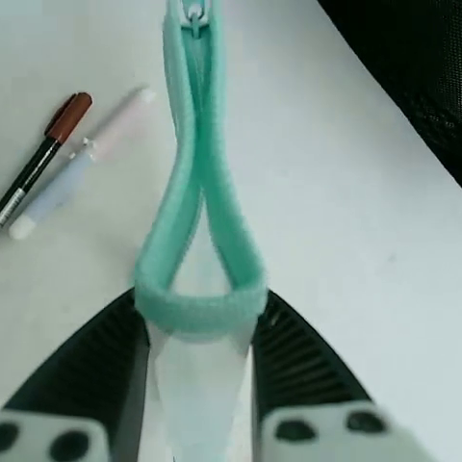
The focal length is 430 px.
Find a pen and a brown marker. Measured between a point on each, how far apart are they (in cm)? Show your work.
Pen: pixel (122, 117), depth ≈ 28.1 cm
Brown marker: pixel (69, 115), depth ≈ 26.5 cm
Offset across the image ≈ 2.9 cm
Depth offset = 28.1 - 26.5 = 1.6 cm
Total distance = sqrt(offset across the image^2 + depth offset^2) = sqrt(2.9^2 + 1.6^2) = 3.3 cm
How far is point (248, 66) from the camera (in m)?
0.32
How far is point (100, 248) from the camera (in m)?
0.27
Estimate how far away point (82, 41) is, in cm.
27.9
